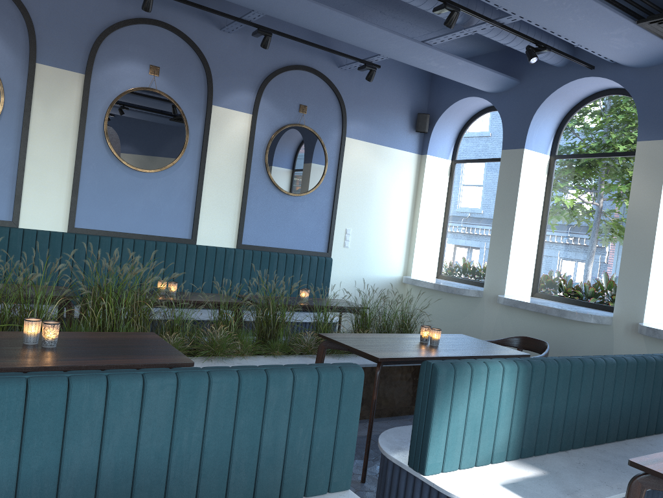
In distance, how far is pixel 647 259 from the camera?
527 cm

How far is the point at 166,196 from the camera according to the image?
6.06 meters

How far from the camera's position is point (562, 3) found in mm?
4352

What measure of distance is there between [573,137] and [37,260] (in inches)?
229

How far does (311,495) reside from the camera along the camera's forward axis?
221 centimetres

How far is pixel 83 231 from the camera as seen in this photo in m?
5.63

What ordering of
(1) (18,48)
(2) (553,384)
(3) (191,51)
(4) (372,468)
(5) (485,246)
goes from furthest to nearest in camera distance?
(5) (485,246)
(3) (191,51)
(1) (18,48)
(4) (372,468)
(2) (553,384)

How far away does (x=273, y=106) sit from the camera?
6652 millimetres

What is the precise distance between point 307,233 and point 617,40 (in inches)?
151

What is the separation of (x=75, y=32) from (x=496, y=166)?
5.10 m

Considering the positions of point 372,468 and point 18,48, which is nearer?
point 372,468

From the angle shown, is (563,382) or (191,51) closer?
(563,382)

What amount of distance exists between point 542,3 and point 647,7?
1.70 meters

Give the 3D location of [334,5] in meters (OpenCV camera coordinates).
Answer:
(0.03, -2.63, 6.21)

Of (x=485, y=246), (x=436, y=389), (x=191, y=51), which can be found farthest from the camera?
(x=485, y=246)

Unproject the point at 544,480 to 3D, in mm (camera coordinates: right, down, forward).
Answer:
(990, 1075, 2674)

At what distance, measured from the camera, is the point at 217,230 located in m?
6.42

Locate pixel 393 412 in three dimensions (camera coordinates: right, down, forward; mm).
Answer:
(525, 1372, 4820)

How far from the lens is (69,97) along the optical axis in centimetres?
548

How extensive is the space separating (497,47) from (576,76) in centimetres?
116

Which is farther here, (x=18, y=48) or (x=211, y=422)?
(x=18, y=48)

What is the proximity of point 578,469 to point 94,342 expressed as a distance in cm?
253

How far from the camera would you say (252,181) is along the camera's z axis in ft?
21.6
